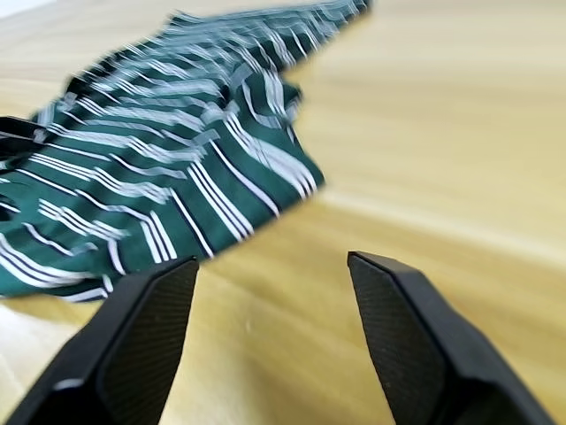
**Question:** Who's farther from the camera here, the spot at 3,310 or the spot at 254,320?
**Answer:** the spot at 3,310

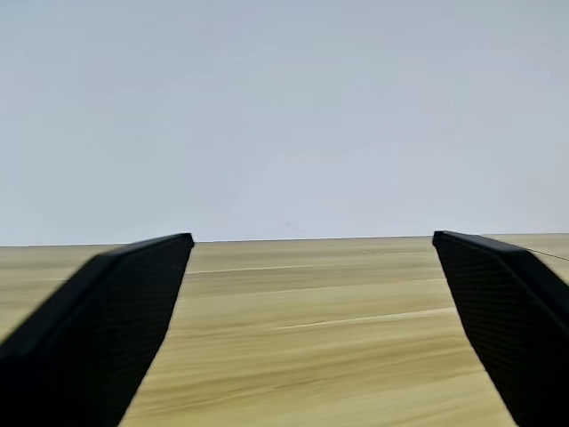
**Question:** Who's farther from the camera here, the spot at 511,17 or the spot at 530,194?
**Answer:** the spot at 530,194

